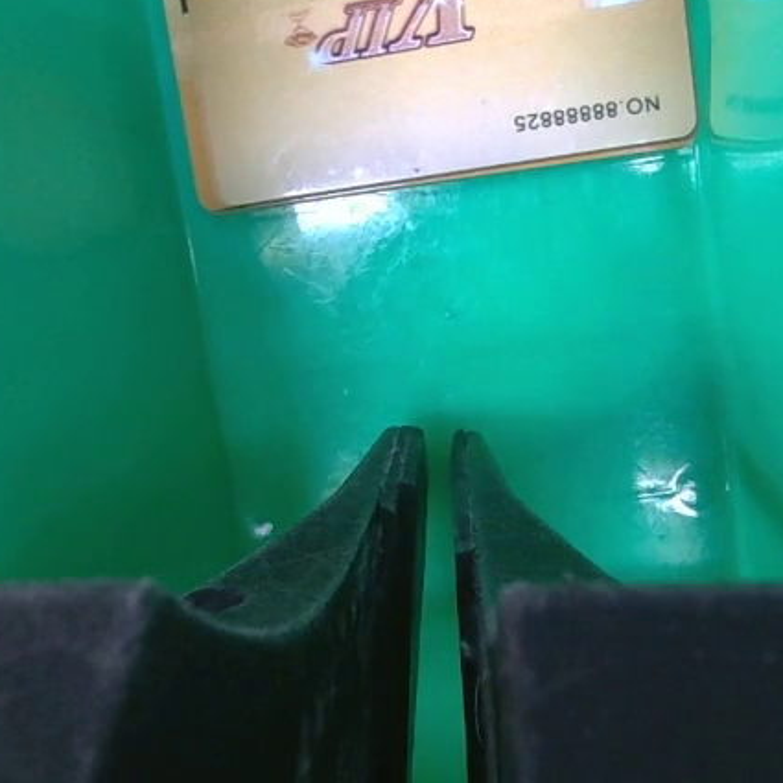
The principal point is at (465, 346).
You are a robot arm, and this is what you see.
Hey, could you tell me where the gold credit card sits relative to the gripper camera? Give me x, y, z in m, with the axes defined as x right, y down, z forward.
-0.007, -0.053, 0.138
